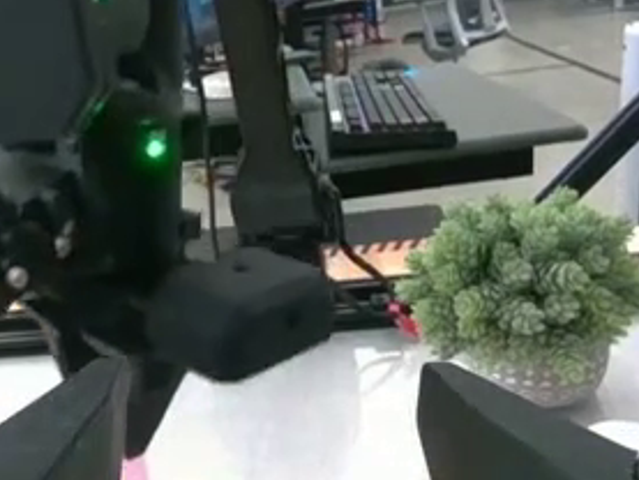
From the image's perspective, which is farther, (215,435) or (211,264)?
(215,435)

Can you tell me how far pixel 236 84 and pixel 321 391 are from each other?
0.242 meters

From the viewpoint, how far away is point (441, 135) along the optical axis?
94.5 cm

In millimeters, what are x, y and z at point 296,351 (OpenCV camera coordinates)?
(-8, 37, 246)

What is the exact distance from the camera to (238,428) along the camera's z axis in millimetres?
536

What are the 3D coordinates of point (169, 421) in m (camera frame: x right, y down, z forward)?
(-0.114, 0.137, 0.550)

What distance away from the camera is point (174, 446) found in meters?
0.519

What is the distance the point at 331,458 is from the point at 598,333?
0.183 metres

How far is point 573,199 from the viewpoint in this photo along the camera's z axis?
0.520 m

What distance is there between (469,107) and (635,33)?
2.240 ft

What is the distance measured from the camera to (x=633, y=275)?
0.500 meters

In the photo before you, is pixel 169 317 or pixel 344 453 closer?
pixel 169 317

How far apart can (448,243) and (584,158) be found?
0.186 m

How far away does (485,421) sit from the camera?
89mm

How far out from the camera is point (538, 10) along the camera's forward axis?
5227 millimetres

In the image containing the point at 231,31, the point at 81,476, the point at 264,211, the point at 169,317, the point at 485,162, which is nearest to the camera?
the point at 81,476

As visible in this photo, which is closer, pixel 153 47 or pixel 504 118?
pixel 153 47

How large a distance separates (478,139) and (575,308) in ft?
1.686

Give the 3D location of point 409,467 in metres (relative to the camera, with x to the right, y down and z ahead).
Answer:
(0.055, 0.145, 0.485)

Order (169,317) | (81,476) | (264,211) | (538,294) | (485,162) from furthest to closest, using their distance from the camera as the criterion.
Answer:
1. (485,162)
2. (264,211)
3. (538,294)
4. (169,317)
5. (81,476)

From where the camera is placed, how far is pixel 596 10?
5218 millimetres

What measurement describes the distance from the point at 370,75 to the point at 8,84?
1.152m

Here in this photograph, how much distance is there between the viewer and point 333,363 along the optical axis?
24.00 inches
